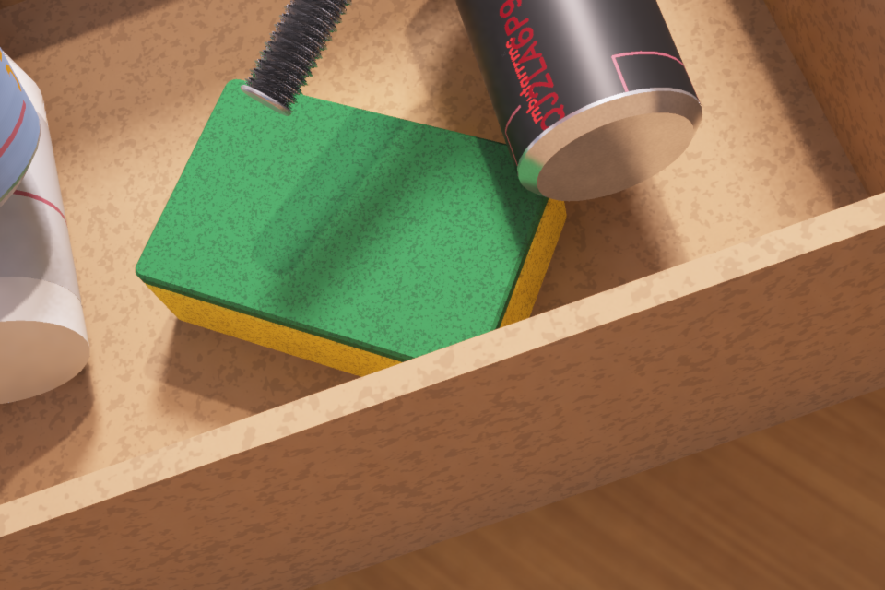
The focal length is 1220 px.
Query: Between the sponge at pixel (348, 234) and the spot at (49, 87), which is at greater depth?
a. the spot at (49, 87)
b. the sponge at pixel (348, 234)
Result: a
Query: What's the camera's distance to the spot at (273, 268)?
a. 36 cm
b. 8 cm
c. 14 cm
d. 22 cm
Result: a
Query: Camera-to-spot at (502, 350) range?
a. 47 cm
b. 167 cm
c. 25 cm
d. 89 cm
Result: c
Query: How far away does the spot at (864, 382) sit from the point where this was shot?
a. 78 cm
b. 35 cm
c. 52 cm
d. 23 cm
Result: b
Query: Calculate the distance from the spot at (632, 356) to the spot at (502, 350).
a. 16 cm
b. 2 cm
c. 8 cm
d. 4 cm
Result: d
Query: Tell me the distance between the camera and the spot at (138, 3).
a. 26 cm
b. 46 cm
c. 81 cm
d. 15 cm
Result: b
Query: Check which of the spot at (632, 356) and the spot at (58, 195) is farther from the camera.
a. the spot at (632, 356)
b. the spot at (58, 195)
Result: b
